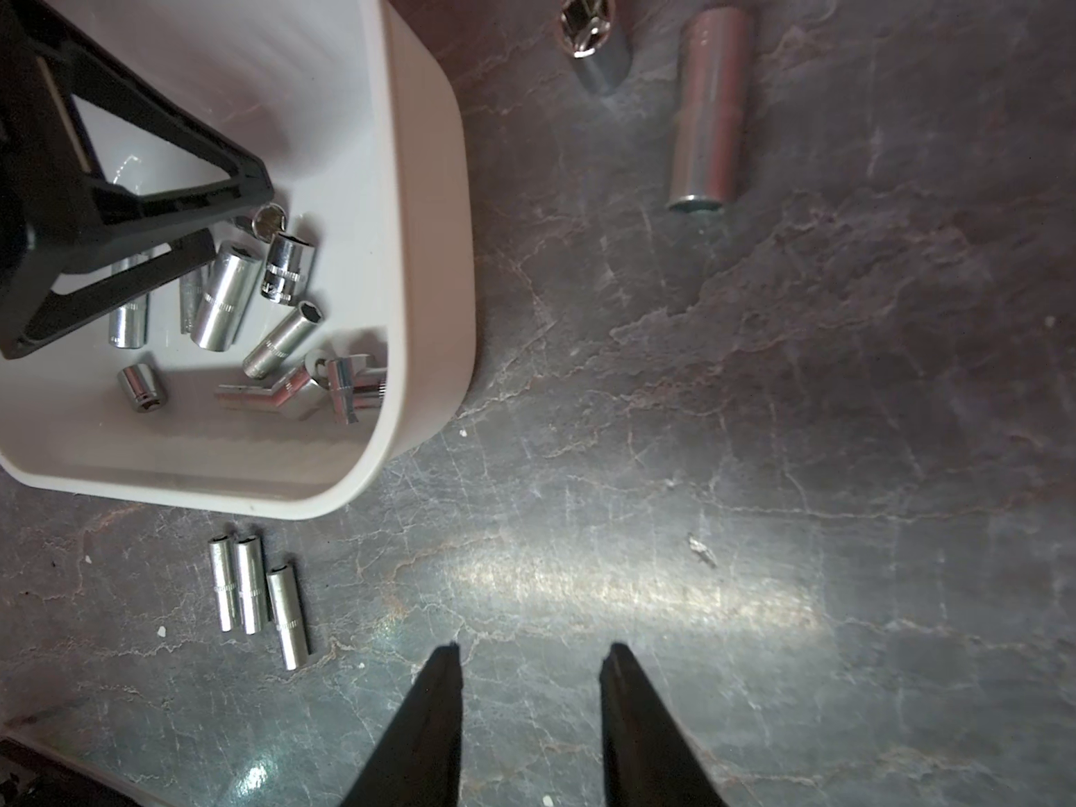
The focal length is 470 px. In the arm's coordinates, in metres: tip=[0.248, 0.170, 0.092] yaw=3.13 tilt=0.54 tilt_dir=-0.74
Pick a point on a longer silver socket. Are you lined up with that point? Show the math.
Longer silver socket: at (720, 30)
Going straight down, the gripper lands at: (621, 532)
Offset right in the image ≈ 0.027 m
Offset up in the image ≈ 0.142 m
Image right, in the arm's axes = (cos(yaw), sin(yaw)) = (cos(3.13), sin(3.13)) = (-1.000, 0.012)
Image up, in the arm's axes = (-sin(yaw), cos(yaw)) = (-0.012, -1.000)
Move = offset right × image right + offset up × image up = 0.027 × (-1.000, 0.012) + 0.142 × (-0.012, -1.000) = (-0.029, -0.142) m
Goal = tip + move = (0.248, 0.170) + (-0.029, -0.142) = (0.219, 0.028) m
Distance to move = √((-0.029)² + (-0.142)²) = 0.145 m
Lined up (within 0.02 m)? 0.145 ≥ 0.02, so no
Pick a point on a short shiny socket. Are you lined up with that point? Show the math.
Short shiny socket: at (289, 258)
Going straight down, the gripper lands at: (621, 532)
Offset right in the image ≈ -0.141 m
Offset up in the image ≈ 0.098 m
Image right, in the arm's axes = (cos(yaw), sin(yaw)) = (cos(3.13), sin(3.13)) = (-1.000, 0.012)
Image up, in the arm's axes = (-sin(yaw), cos(yaw)) = (-0.012, -1.000)
Move = offset right × image right + offset up × image up = -0.141 × (-1.000, 0.012) + 0.098 × (-0.012, -1.000) = (0.140, -0.100) m
Goal = tip + move = (0.248, 0.170) + (0.140, -0.100) = (0.388, 0.070) m
Distance to move = √(0.140² + (-0.100)²) = 0.172 m
Lined up (within 0.02 m)? 0.172 ≥ 0.02, so no
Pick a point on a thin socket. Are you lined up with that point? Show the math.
Thin socket: at (298, 325)
Going straight down, the gripper lands at: (621, 532)
Offset right in the image ≈ -0.142 m
Offset up in the image ≈ 0.072 m
Image right, in the arm's axes = (cos(yaw), sin(yaw)) = (cos(3.13), sin(3.13)) = (-1.000, 0.012)
Image up, in the arm's axes = (-sin(yaw), cos(yaw)) = (-0.012, -1.000)
Move = offset right × image right + offset up × image up = -0.142 × (-1.000, 0.012) + 0.072 × (-0.012, -1.000) = (0.141, -0.074) m
Goal = tip + move = (0.248, 0.170) + (0.141, -0.074) = (0.389, 0.096) m
Distance to move = √(0.141² + (-0.074)²) = 0.159 m
Lined up (within 0.02 m)? 0.159 ≥ 0.02, so no
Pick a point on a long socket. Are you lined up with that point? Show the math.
Long socket: at (248, 548)
Going straight down, the gripper lands at: (621, 532)
Offset right in the image ≈ -0.191 m
Offset up in the image ≈ -0.033 m
Image right, in the arm's axes = (cos(yaw), sin(yaw)) = (cos(3.13), sin(3.13)) = (-1.000, 0.012)
Image up, in the arm's axes = (-sin(yaw), cos(yaw)) = (-0.012, -1.000)
Move = offset right × image right + offset up × image up = -0.191 × (-1.000, 0.012) + (-0.033) × (-0.012, -1.000) = (0.191, 0.031) m
Goal = tip + move = (0.248, 0.170) + (0.191, 0.031) = (0.439, 0.201) m
Distance to move = √(0.191² + 0.031²) = 0.193 m
Lined up (within 0.02 m)? 0.193 ≥ 0.02, so no
